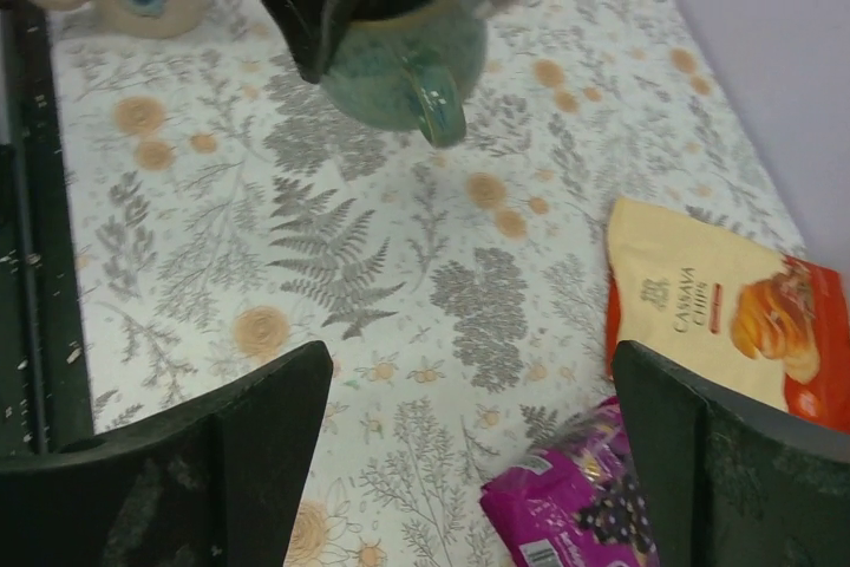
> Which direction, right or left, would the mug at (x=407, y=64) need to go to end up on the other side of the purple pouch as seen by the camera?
right
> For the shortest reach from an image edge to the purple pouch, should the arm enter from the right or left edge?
right
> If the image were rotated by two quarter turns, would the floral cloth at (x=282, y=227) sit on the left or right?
right
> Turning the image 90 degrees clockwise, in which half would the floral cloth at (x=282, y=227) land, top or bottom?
top
